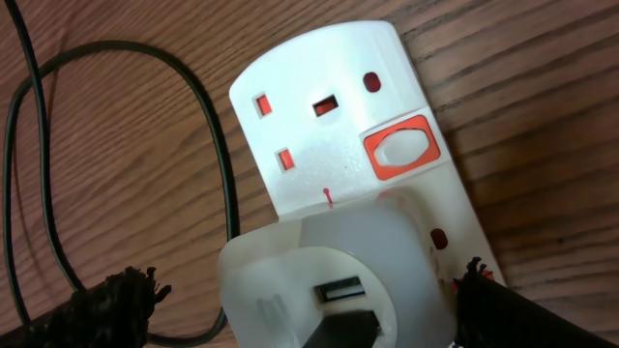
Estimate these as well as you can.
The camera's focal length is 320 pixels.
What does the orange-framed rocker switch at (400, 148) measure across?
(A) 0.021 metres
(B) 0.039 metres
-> (A)
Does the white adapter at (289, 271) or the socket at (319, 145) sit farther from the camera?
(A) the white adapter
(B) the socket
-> (B)
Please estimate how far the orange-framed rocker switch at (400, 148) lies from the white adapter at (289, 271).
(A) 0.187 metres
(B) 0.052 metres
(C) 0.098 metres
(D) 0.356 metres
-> (B)
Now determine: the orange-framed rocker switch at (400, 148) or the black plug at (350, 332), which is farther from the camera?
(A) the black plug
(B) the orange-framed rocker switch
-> (B)
